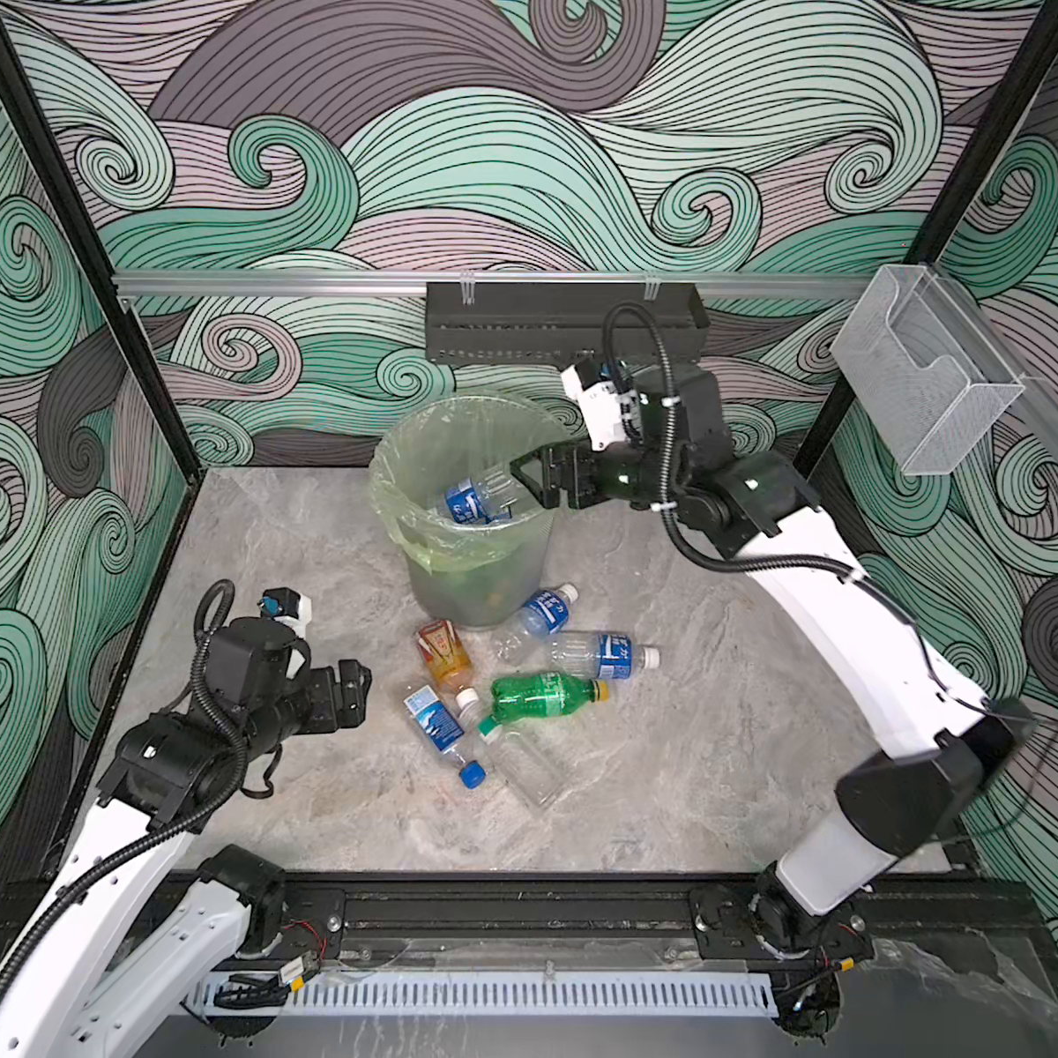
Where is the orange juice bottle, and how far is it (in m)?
(450, 661), 0.917 m
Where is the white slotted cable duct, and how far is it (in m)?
(711, 994), 0.712 m
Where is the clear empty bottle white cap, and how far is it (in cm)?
(532, 771), 86.5 cm
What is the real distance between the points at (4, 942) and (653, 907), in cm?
76.0
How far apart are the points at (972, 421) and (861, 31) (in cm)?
46.8
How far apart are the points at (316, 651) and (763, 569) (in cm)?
70.3
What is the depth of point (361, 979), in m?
0.718
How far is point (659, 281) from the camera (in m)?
0.954
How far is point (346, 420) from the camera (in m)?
1.217
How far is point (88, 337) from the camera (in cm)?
95.3
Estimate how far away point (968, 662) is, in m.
0.872
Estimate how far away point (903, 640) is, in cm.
45.1
